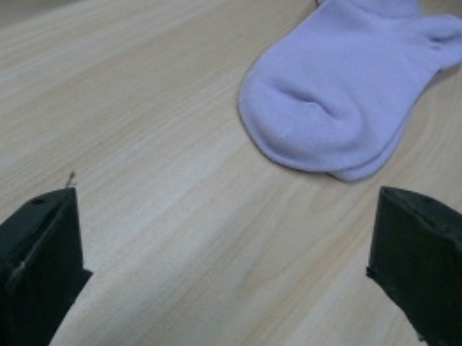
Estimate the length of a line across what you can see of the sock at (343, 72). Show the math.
Actual span: about 8.2 cm
Edge pixels: (290, 32), (404, 118)
Span in the image = sqrt((404 - 290)^2 + (118 - 32)^2) = 143 px
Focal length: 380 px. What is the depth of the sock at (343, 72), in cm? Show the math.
Depth = focal length * actual span / span in the image = 380 * 8.2 / 143 = 21.8 cm
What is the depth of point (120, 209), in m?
0.146
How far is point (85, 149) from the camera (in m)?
0.158
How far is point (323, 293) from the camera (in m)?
0.144
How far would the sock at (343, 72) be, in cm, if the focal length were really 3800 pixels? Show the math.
Depth = focal length * actual span / span in the image = 3800 * 8.2 / 143 = 217.9 cm
